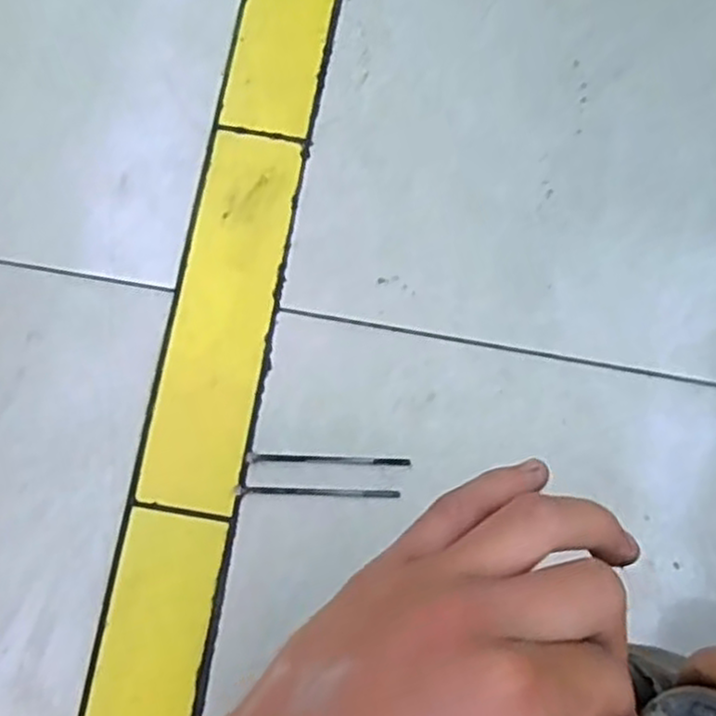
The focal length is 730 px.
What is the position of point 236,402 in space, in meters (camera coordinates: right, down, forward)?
(-0.092, 0.033, 0.555)

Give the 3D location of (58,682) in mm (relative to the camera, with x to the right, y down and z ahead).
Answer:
(-211, 229, 518)

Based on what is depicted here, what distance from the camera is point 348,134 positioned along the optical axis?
0.592 metres

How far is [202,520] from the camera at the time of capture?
53.6 cm

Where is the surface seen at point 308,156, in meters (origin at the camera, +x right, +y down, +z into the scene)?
(-0.040, -0.162, 0.589)

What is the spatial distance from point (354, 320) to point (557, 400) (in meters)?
0.167

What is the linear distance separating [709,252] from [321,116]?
327 millimetres

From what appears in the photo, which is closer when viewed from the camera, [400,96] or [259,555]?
[259,555]

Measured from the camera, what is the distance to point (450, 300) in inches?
22.46

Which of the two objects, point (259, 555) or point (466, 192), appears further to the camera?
point (466, 192)

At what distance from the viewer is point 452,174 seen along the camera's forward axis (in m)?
0.587

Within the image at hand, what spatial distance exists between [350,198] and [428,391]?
16.7cm

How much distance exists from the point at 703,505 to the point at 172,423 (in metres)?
0.403

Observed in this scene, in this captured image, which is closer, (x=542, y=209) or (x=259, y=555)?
(x=259, y=555)

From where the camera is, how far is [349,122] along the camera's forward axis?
59.3 centimetres

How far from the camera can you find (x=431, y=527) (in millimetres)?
232

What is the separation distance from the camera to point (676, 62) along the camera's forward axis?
60.2cm

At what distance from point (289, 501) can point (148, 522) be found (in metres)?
0.104

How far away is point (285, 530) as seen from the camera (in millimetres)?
532

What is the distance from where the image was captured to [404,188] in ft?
1.928

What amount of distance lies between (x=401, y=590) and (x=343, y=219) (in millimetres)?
416
